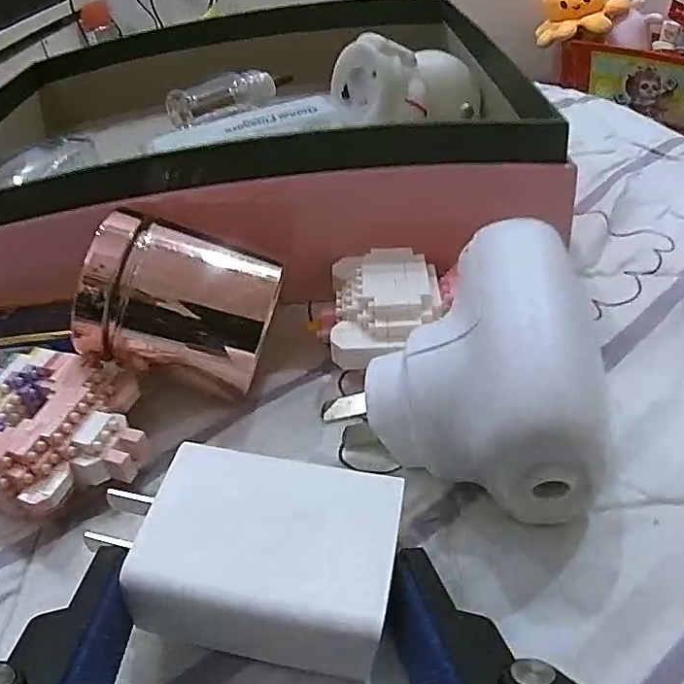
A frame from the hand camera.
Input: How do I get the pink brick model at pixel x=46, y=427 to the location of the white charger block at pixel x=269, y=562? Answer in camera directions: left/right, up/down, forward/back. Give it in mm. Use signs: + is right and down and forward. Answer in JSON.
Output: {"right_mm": 57, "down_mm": 23, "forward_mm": -43}
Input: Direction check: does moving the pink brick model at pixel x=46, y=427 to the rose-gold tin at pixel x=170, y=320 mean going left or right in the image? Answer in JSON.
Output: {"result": "right"}
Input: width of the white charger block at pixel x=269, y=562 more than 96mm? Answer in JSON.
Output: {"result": false}
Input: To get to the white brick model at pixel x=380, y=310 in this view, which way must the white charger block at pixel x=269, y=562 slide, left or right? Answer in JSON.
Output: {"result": "right"}
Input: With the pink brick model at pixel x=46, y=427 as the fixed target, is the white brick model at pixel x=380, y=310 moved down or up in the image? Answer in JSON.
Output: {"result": "down"}
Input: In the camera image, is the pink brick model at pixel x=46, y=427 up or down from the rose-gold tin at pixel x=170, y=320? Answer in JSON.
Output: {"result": "down"}
